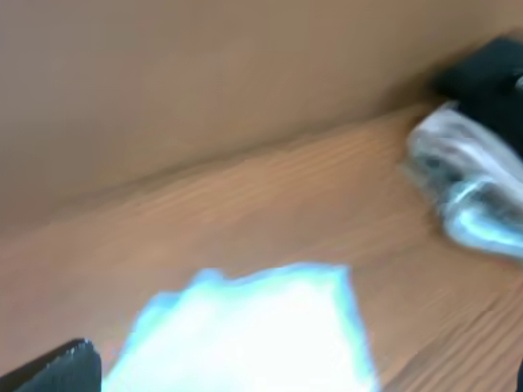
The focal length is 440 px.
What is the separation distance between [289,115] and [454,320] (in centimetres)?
26.2

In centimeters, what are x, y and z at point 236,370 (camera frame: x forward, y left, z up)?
(33.6, 1.8, -13.4)

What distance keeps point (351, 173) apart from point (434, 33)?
0.601 feet

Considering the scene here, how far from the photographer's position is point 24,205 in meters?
0.373

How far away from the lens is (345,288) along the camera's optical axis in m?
0.394

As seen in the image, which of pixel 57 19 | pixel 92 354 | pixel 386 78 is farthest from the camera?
pixel 386 78

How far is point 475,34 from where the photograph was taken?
52.4 centimetres

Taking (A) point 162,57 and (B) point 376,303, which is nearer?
(A) point 162,57

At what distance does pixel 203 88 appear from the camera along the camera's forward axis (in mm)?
370

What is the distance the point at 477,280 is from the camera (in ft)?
1.376

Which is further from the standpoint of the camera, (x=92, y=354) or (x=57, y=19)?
(x=57, y=19)

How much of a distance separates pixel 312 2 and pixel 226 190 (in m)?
0.193

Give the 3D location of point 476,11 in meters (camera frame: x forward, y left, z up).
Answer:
(0.485, -0.248, 0.213)

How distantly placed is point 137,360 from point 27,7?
0.787ft

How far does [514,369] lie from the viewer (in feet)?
1.197

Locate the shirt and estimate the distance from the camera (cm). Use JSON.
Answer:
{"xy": [249, 358], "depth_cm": 34.4}

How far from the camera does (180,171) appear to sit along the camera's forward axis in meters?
0.445

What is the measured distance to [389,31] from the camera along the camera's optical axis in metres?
0.435
